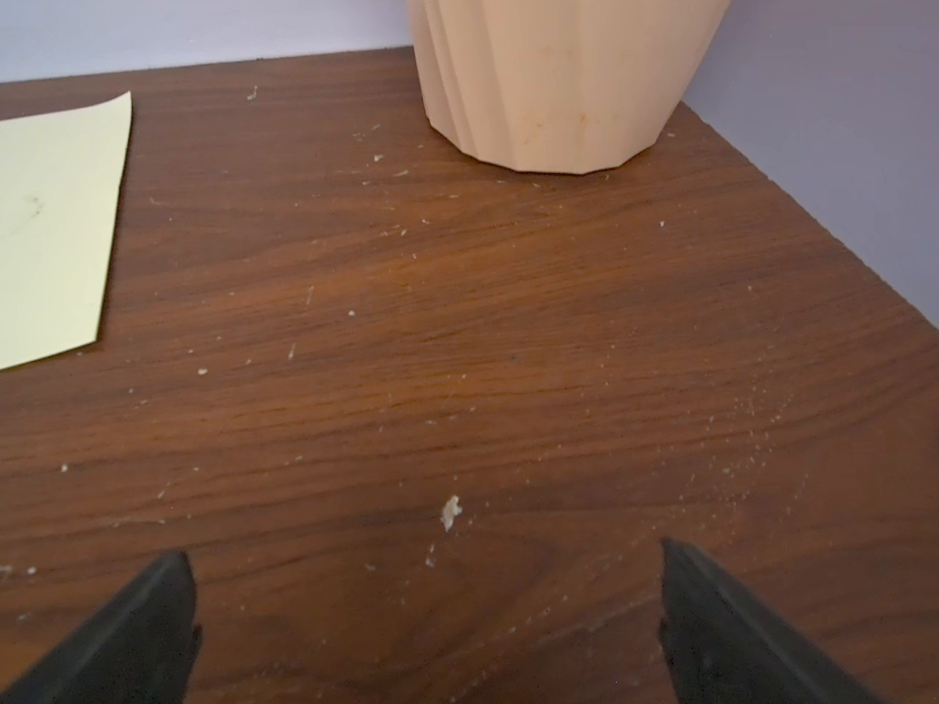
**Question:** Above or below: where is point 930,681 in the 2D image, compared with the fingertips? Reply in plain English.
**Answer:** Point 930,681 appears below the fingertips in the 2D image.

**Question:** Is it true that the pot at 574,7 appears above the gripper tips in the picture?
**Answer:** Yes.

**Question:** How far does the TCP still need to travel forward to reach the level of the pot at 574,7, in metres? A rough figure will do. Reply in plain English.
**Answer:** In the pointing direction, the distance still to close between the jaws and the pot at 574,7 is 0.20 metres.

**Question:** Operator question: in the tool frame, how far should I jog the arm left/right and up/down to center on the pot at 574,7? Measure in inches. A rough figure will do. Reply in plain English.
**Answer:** In the tool frame, pointing the fingers straight at the pot at 574,7 calls for a shift of 3 inches to the right and 4 inches up.

